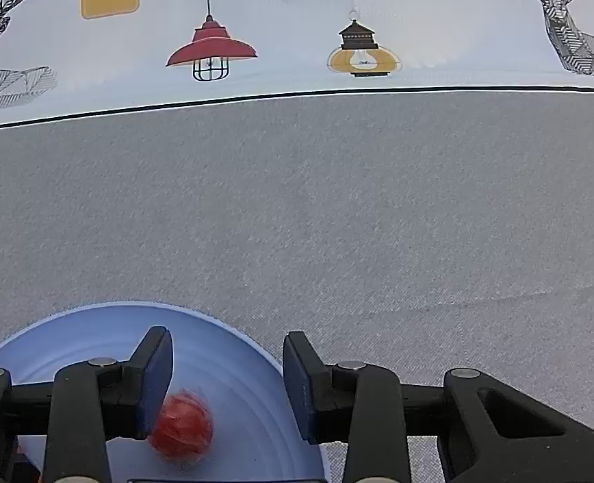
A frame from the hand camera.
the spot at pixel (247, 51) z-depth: 0.442 m
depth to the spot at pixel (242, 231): 0.321 m
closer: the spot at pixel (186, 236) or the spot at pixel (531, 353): the spot at pixel (531, 353)
